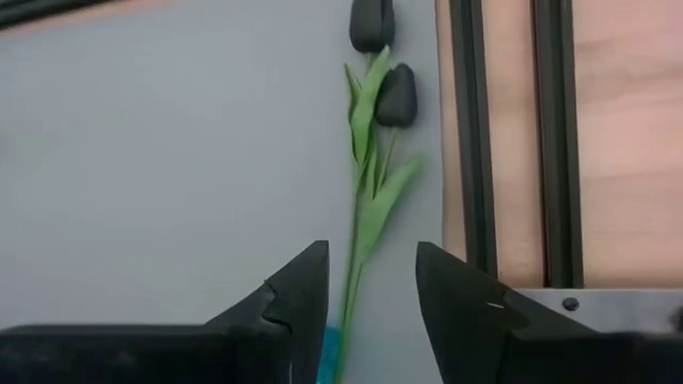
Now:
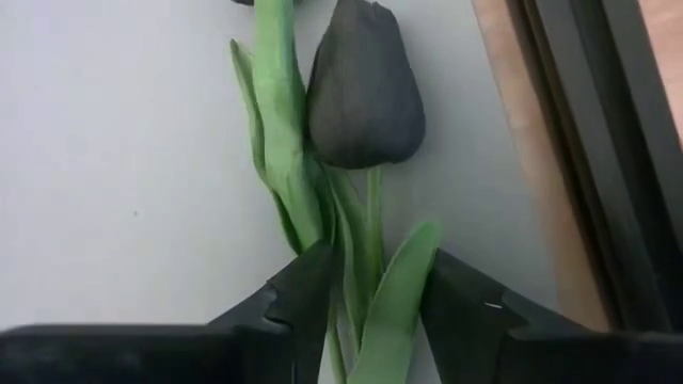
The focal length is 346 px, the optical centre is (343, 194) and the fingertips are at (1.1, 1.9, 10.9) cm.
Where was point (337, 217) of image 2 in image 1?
[373, 146]
